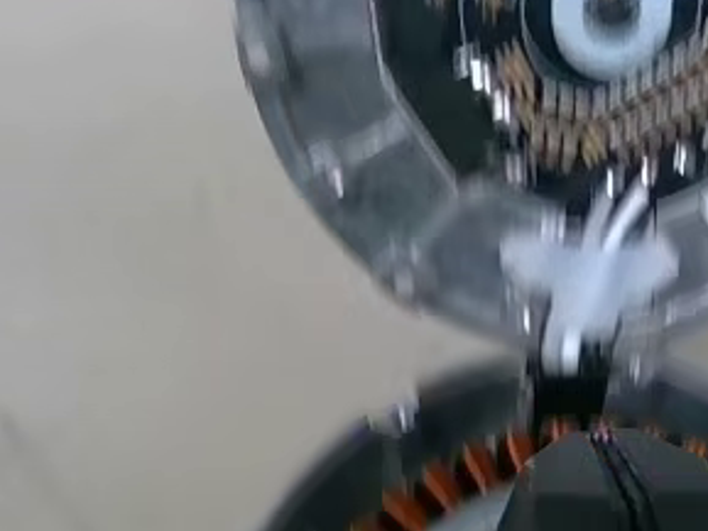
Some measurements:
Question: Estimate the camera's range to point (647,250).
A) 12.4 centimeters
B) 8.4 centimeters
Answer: A

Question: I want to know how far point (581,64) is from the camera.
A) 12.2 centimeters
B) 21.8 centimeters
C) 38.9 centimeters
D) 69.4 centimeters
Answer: A

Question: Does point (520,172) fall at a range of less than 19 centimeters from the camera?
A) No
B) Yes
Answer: B

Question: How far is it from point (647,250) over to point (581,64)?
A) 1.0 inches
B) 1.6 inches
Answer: A

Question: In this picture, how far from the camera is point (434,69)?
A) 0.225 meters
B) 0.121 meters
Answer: B

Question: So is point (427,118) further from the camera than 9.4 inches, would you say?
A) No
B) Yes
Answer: A

